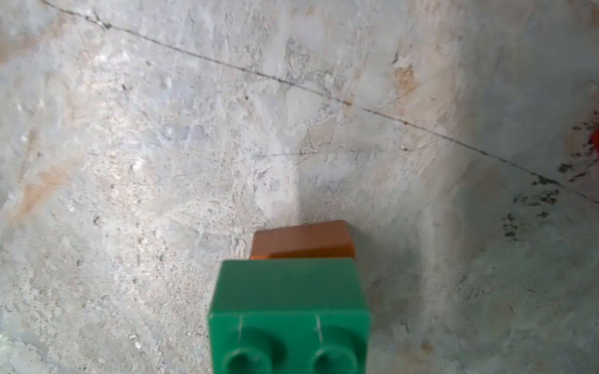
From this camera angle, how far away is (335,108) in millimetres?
118

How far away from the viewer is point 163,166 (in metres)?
0.12

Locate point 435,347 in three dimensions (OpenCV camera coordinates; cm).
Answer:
(5.1, 5.7, 14.2)

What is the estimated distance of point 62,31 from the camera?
0.11 m

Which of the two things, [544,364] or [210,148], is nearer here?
[210,148]

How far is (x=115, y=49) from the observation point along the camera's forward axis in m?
0.11

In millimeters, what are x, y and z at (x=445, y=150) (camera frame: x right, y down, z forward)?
(48, -11, 124)

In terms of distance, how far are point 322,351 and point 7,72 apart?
0.12 meters

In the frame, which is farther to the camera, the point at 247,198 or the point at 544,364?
the point at 544,364

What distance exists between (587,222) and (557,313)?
0.03 meters

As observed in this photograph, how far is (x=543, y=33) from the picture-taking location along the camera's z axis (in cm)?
11.7

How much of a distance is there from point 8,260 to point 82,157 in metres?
0.05

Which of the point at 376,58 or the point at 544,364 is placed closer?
the point at 376,58

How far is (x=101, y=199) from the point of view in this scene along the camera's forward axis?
11.9 centimetres

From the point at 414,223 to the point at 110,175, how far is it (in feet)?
0.34

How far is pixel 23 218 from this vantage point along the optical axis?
11.9 centimetres

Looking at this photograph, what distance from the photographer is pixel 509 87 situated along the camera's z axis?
0.396 feet

